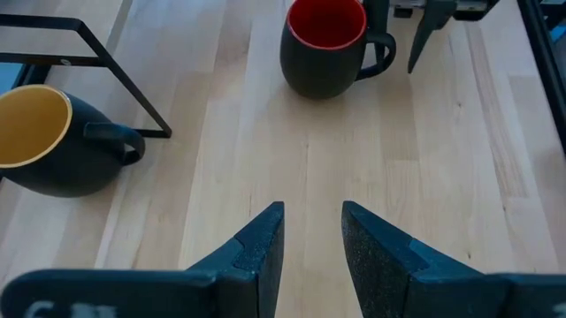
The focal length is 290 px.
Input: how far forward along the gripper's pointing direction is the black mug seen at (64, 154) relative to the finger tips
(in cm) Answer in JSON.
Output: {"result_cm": 15.1}
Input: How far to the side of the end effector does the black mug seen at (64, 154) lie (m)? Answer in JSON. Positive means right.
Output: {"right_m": -0.216}
